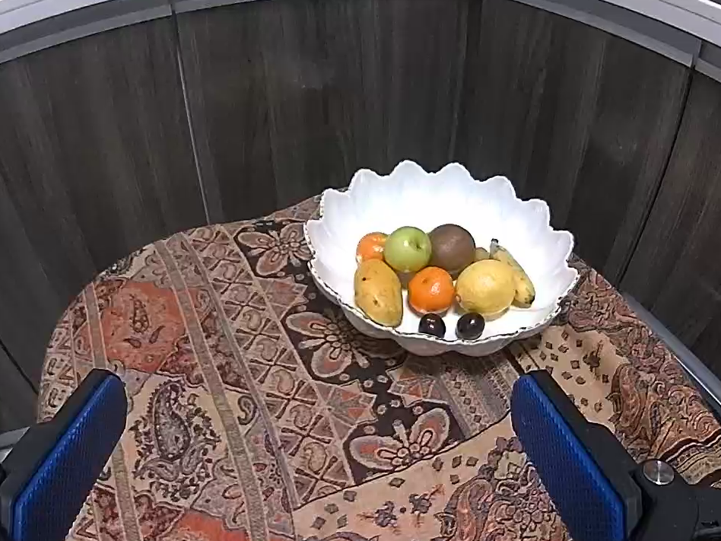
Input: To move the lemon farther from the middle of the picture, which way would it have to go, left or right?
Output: right
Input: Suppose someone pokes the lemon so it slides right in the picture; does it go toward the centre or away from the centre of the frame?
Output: away from the centre
